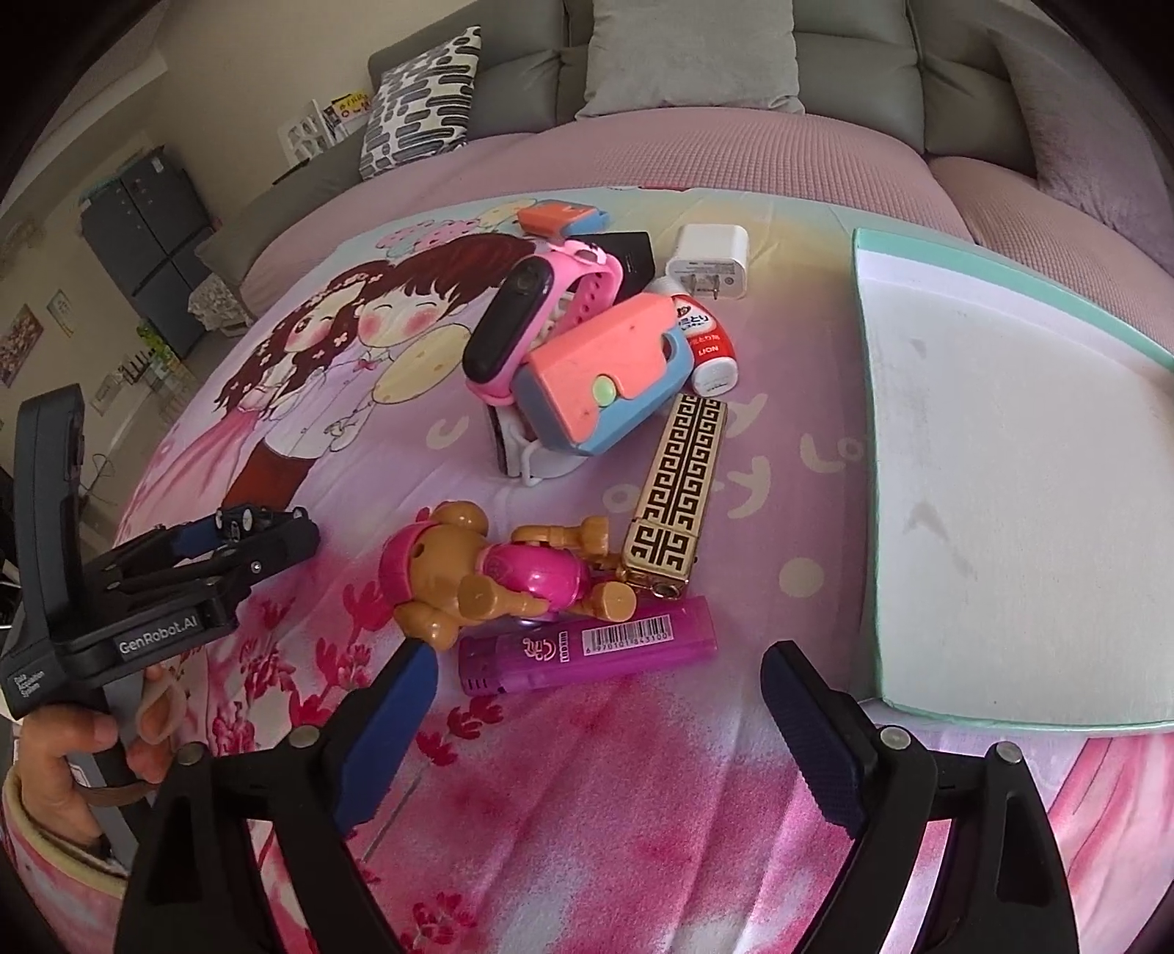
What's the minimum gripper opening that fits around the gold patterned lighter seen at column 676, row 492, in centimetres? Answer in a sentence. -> I'd put it at 2.1cm.
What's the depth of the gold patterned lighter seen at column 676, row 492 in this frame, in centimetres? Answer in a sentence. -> I'd estimate 14.4cm.
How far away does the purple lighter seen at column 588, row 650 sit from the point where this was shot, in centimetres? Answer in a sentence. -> The purple lighter seen at column 588, row 650 sits about 12.8cm away.
